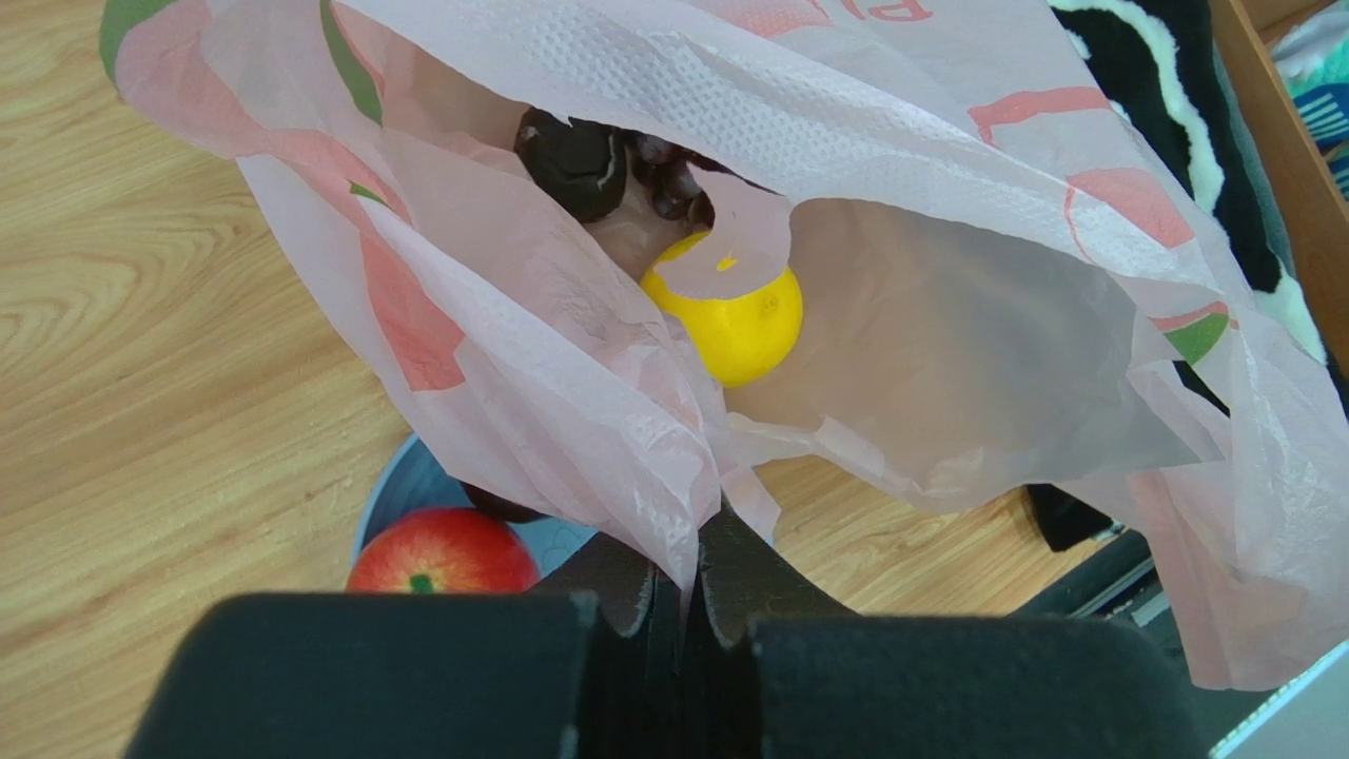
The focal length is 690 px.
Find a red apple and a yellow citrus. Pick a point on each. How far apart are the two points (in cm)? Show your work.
Red apple: pixel (447, 551), depth ≈ 26.8 cm
Yellow citrus: pixel (723, 335), depth ≈ 29.2 cm
Gap across the image ≈ 14.0 cm
Depth gap = 29.2 − 26.8 = 2.4 cm
Straight-line distance = √(gap across the image² + depth gap²) = √(14.0² + 2.4²) = 14.2 cm
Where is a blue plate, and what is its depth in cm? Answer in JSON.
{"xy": [414, 486], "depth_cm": 32.1}
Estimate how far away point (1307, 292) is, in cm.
46.8
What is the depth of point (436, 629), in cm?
3.2
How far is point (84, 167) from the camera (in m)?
0.303
